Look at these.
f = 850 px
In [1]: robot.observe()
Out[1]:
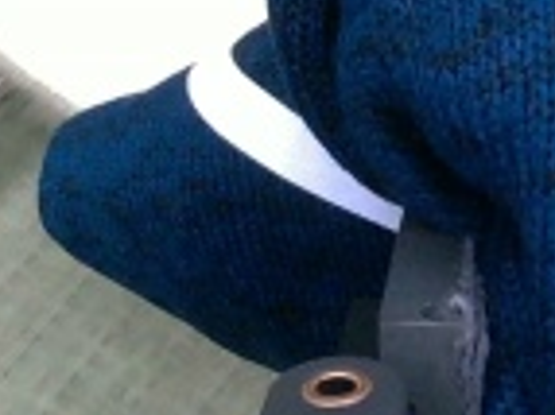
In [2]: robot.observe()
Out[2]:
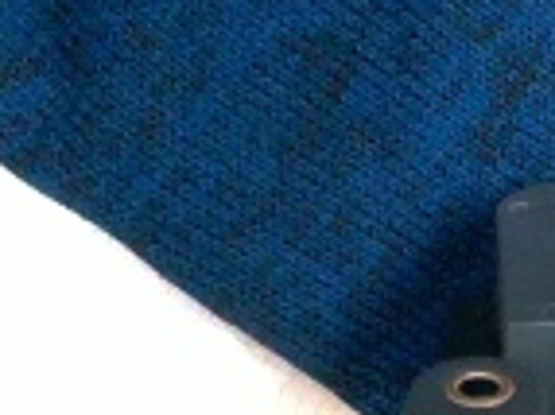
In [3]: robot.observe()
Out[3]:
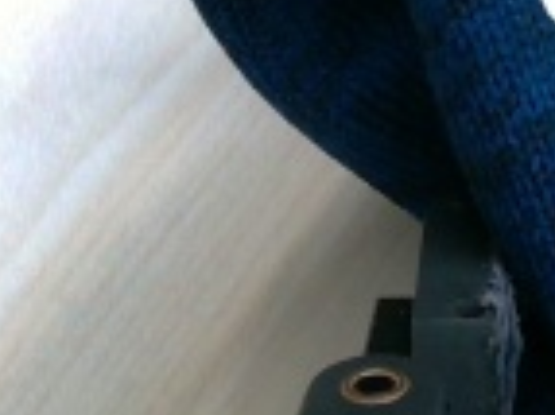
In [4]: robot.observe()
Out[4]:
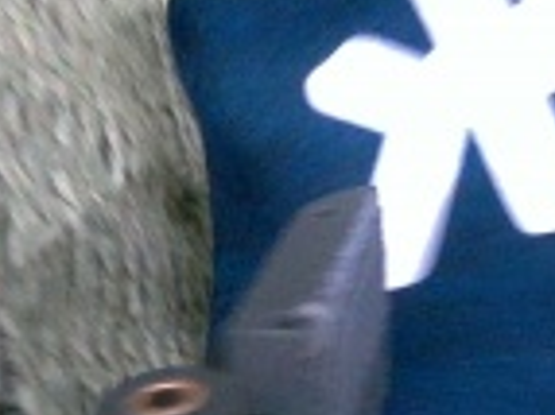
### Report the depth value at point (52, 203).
14.5 cm

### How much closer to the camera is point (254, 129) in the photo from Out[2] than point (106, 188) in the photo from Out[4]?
4.4 cm

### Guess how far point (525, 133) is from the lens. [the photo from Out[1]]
7.6 cm

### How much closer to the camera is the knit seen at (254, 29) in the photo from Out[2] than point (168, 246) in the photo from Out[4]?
7.0 cm

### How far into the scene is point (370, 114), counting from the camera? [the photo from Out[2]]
12.3 cm

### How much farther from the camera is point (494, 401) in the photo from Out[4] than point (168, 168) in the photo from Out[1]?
3.8 cm

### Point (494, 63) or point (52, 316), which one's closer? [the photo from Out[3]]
point (494, 63)

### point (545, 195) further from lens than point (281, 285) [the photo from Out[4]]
yes

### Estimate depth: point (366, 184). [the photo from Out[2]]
12.2 cm

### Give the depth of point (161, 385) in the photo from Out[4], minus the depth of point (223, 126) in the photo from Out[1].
-4.9 cm

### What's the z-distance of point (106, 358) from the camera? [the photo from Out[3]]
16.1 cm

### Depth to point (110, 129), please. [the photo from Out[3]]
17.2 cm

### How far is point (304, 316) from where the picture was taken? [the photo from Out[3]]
16.7 cm

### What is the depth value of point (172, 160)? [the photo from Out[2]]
12.5 cm

